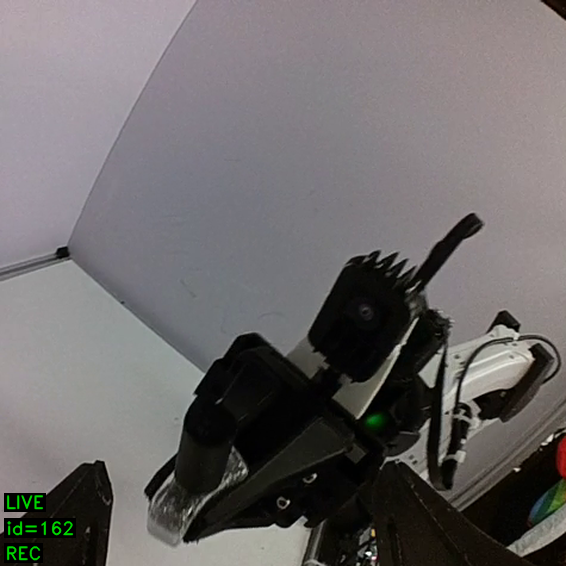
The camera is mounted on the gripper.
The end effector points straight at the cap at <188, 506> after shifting 2.0cm left and 3.1cm down.
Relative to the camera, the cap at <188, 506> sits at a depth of 11.8cm.
